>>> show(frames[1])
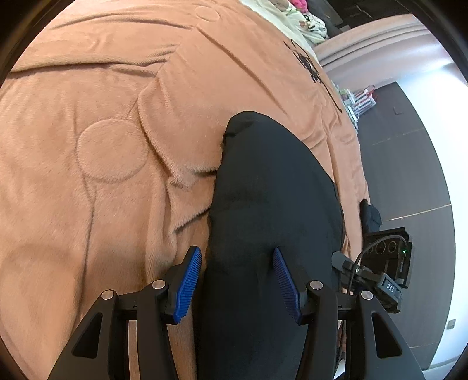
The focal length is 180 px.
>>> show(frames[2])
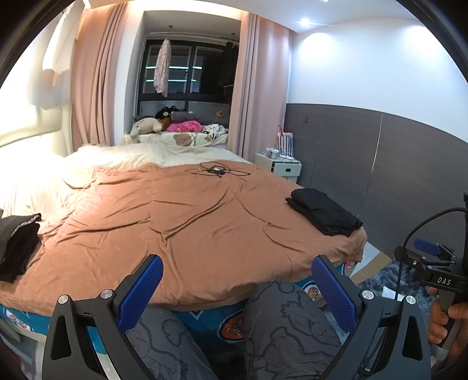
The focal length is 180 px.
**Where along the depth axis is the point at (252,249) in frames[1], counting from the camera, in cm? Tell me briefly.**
Estimated at 10.4 cm.

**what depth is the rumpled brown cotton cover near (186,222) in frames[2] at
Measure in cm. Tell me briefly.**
Its depth is about 55.6 cm.

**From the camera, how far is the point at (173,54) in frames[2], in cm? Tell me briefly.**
Around 179.1 cm.

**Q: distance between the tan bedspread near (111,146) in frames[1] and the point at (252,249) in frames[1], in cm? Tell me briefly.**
They're about 11.0 cm apart.

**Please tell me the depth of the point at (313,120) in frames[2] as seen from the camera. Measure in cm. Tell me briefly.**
Approximately 158.9 cm.

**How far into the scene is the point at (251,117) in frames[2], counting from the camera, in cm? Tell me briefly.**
About 177.3 cm from the camera.

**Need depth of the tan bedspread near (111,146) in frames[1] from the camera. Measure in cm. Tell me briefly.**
8.9 cm from the camera.

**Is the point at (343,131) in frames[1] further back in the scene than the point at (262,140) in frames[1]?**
yes

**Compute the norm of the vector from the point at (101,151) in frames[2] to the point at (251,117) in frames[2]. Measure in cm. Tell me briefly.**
Somewhere around 148.7 cm.

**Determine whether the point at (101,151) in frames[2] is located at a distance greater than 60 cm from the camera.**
yes

